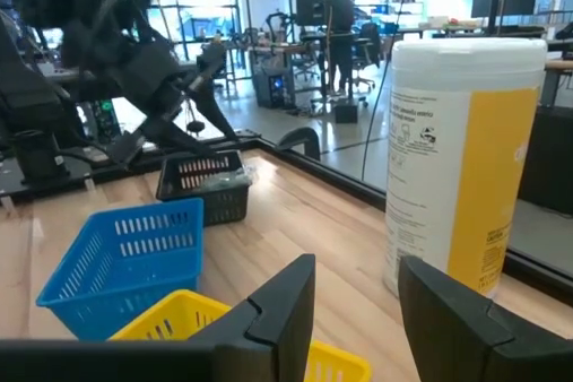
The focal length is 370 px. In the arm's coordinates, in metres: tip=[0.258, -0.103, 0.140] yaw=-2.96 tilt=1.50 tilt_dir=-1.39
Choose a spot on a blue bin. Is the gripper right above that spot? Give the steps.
Blue bin: at (132, 259)
Where the gripper would land: below the picture
Gap right in the picture ~ -0.229 m
Gap up in the picture ~ 0.245 m
Picture right, in the arm's axes = (cos(yaw), sin(yaw)) = (cos(-2.96), sin(-2.96)) = (-0.984, -0.181)
Picture up, in the arm's axes = (-sin(yaw), cos(yaw)) = (0.181, -0.984)
Move = gap right * picture right + gap up * picture up = -0.229 * (-0.984, -0.181) + 0.245 * (0.181, -0.984) = (0.270, -0.200) m
Target = tip + move = (0.258, -0.103) + (0.270, -0.200) = (0.528, -0.303) m
Distance to move = sqrt(0.270**2 + (-0.200)**2) = 0.336 m
Lined up (within 0.02 m)? 0.336 >= 0.02, so no
